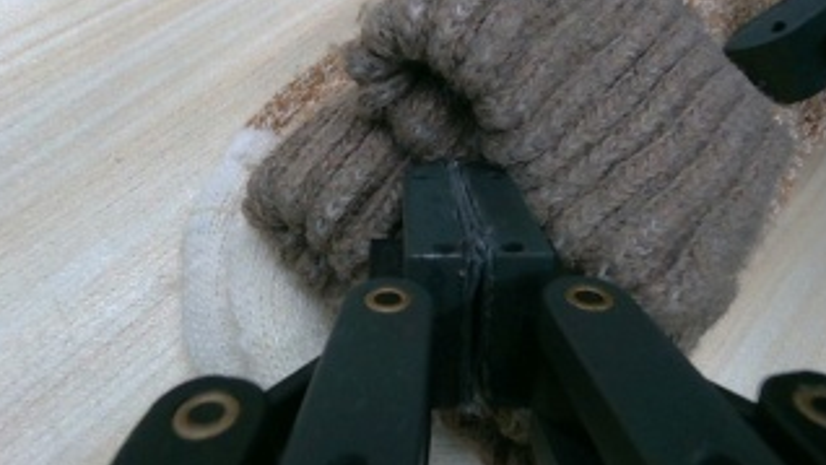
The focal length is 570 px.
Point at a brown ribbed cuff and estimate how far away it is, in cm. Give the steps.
Location: (583, 79)
Opposite edges: (359, 34), (733, 292)
Apparent size = sqrt((733 - 359)**2 + (292 - 34)**2) = 454 px
True size ~ 8.3 cm
Depth = focal length * true size / apparent size = 570 * 8.3 / 454 = 10.4 cm
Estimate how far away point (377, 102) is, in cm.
9.9
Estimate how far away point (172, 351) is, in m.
0.122
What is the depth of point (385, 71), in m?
0.096
